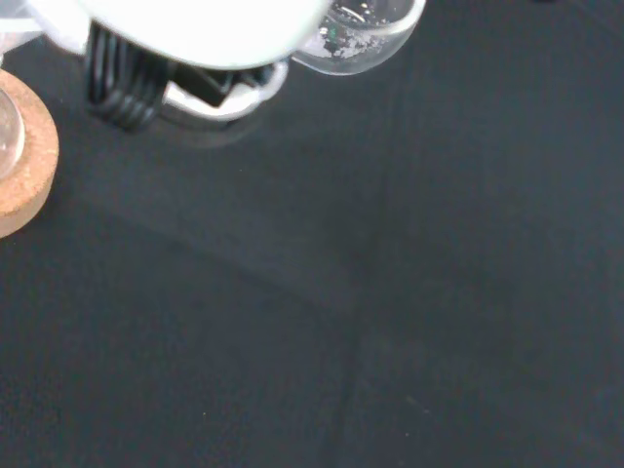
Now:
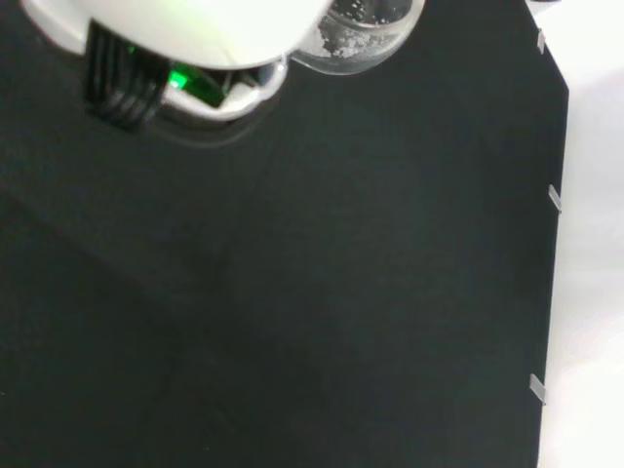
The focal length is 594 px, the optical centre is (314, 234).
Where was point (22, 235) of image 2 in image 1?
[185, 268]
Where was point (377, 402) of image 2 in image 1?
[580, 357]
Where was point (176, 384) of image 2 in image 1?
[359, 377]
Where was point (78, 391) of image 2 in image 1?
[269, 399]
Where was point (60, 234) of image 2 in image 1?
[217, 259]
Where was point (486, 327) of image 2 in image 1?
out of view
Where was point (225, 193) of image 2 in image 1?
[357, 182]
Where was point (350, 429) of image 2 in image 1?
[556, 391]
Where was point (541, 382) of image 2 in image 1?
out of view
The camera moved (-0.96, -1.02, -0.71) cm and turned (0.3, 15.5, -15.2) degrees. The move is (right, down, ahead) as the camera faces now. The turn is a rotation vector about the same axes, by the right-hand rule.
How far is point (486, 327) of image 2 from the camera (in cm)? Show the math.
Match in image 1: out of view, so can't triangulate
Depth ≈ 64.5 cm
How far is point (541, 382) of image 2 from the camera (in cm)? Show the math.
Match in image 1: out of view, so can't triangulate
Depth ≈ 72.8 cm
